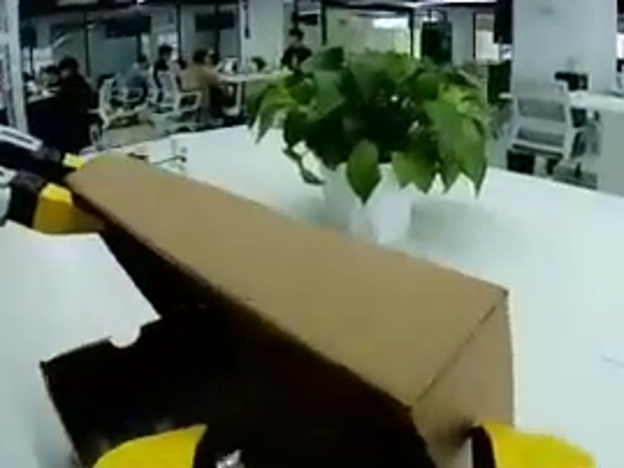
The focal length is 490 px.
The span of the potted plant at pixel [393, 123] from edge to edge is 26.0 cm.
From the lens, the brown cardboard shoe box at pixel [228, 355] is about 37.9 cm away.
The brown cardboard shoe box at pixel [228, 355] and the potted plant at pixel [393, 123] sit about 40.5 cm from each other.
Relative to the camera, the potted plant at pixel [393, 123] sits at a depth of 66.1 cm.
